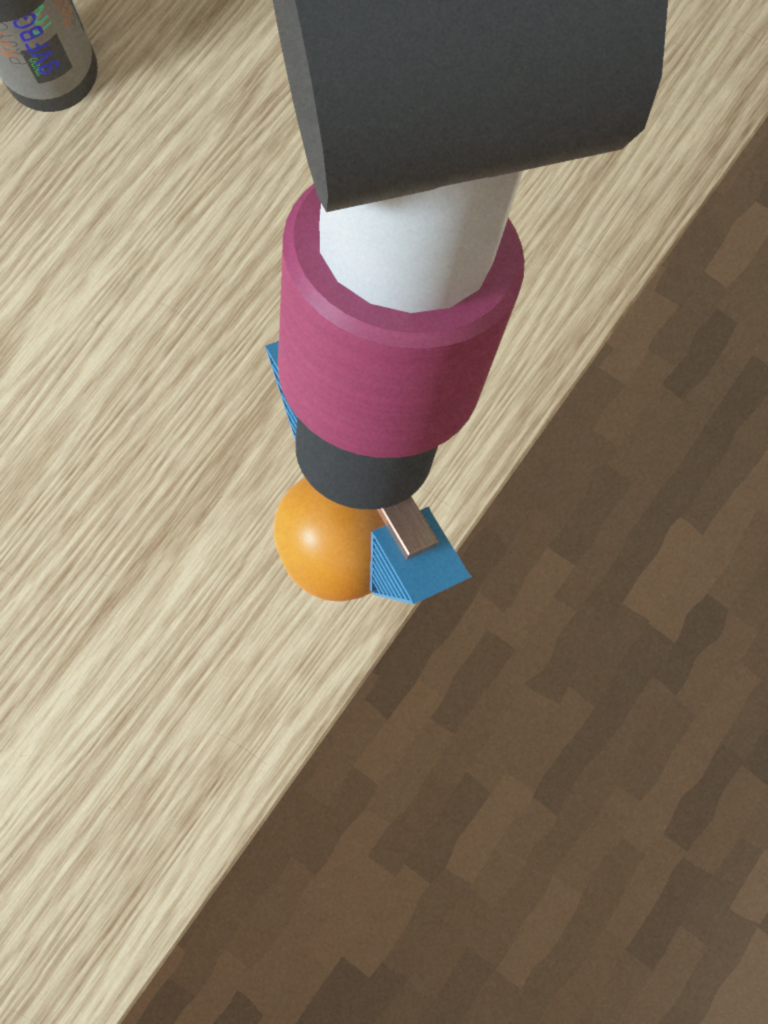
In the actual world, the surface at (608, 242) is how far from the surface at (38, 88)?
About 379 mm apart.

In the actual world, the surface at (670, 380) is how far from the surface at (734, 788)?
About 656 mm apart.

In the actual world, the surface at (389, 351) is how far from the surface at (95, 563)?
About 375 mm apart.

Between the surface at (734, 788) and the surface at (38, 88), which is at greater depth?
The farther one is the surface at (734, 788).

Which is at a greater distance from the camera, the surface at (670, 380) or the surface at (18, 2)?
Farther: the surface at (670, 380)

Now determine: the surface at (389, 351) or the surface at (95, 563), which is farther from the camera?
I'd go with the surface at (95, 563).

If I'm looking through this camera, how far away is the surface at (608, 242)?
That's 624 mm.

